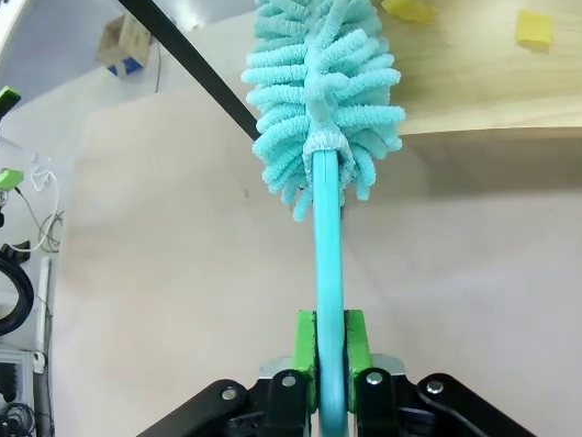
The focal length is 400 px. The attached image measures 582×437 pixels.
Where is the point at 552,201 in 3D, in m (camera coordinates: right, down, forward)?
(0.256, -0.017, 0.328)

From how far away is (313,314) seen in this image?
138 mm

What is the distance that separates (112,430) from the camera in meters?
0.424

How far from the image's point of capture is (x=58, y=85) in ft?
7.127

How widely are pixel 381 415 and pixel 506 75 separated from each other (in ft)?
0.731

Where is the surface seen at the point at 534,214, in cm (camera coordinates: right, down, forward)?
(23.4, -0.4, 33.2)

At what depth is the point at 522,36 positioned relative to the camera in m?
0.218

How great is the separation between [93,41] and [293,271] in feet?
8.148

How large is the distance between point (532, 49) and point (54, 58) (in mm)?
2976

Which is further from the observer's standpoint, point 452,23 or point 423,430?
point 452,23

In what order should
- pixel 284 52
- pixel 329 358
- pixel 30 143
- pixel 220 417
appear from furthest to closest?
pixel 30 143
pixel 284 52
pixel 329 358
pixel 220 417

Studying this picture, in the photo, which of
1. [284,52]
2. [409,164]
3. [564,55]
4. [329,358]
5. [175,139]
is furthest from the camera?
[175,139]

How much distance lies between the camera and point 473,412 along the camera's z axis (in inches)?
3.36

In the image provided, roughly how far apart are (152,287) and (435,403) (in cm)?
41.8

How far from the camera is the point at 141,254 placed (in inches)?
18.54

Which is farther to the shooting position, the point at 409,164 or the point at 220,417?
the point at 409,164

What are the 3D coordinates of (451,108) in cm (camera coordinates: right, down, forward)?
(9.8, -6.8, 22.2)

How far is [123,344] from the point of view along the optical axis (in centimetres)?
44.8

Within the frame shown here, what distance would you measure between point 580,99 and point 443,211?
0.612 feet

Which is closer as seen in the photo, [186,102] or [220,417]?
[220,417]

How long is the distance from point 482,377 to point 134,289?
15.83 inches

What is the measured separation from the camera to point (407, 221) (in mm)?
375

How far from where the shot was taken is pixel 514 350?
308mm
